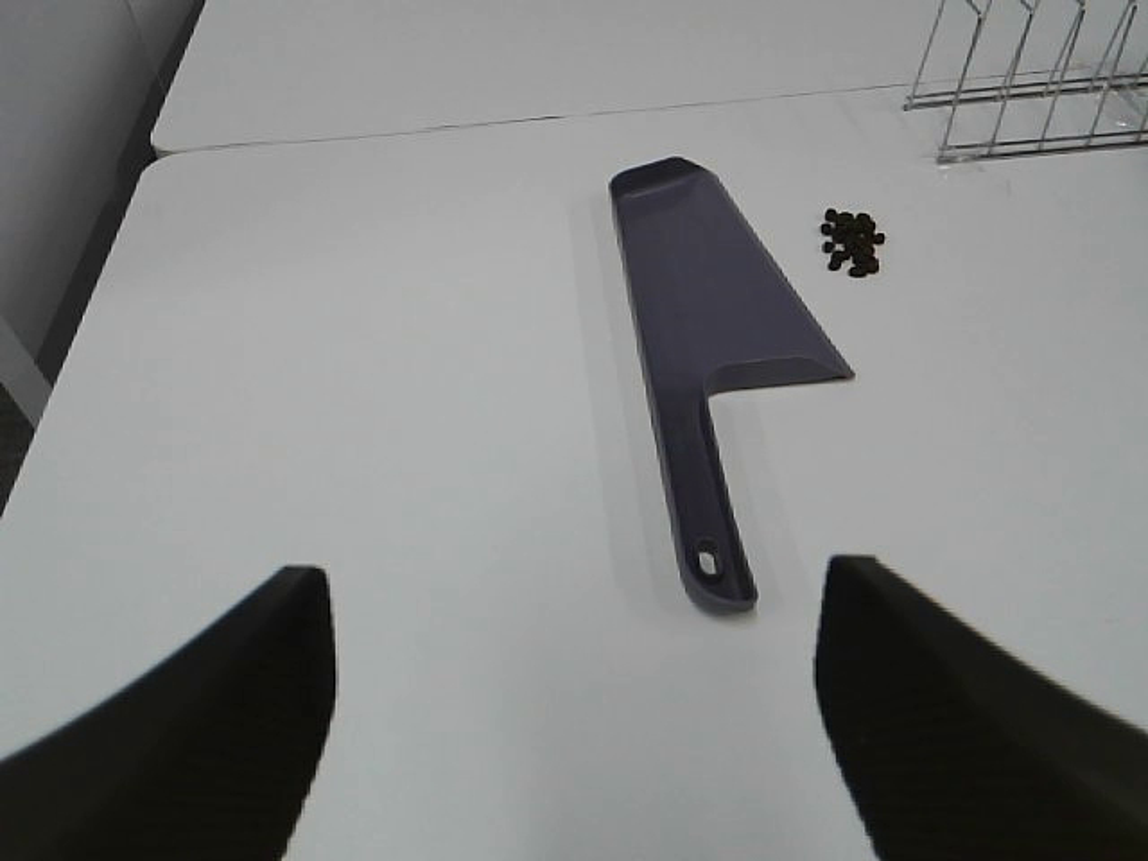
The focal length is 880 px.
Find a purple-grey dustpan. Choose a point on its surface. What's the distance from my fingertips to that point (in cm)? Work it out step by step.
Where the fingertips would meet: pixel (570, 624), depth ≈ 12.1 cm
Purple-grey dustpan: pixel (709, 314), depth ≈ 51.7 cm
Forward = object depth - fingertip depth = 51.7 - 12.1 = 39.6 cm
Right of the fingertips ≈ 8.1 cm
Down from the fingertips ≈ -7.7 cm
Total distance = √(forward² + right² + down²) = √(39.6² + 8.1² + (-7.7)²) = 41.1 cm
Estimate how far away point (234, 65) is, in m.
0.757
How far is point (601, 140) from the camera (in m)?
0.649
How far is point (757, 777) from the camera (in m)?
0.342
